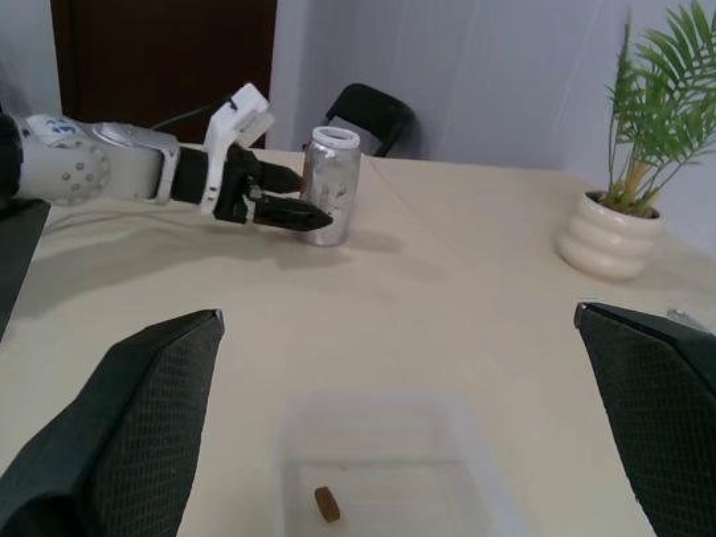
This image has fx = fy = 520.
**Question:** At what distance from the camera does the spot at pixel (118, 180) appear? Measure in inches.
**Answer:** 15.7 in

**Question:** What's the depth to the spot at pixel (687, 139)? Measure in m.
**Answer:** 0.499 m

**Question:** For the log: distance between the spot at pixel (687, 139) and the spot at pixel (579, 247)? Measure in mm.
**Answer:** 148 mm

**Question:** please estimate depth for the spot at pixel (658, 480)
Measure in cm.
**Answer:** 7.5 cm

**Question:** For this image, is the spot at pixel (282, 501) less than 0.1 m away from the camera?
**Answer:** nope

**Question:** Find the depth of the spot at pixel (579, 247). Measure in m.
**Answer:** 0.575 m

